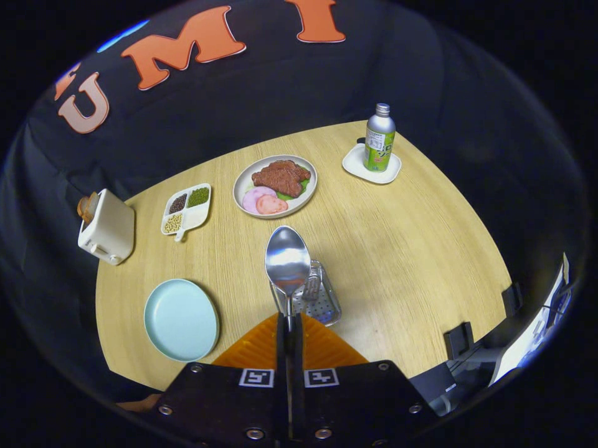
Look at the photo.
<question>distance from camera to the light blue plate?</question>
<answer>Somewhere near 0.329 metres.</answer>
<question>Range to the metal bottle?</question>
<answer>I'd say 0.374 metres.</answer>
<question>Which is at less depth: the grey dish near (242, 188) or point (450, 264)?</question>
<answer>Point (450, 264) is closest.</answer>
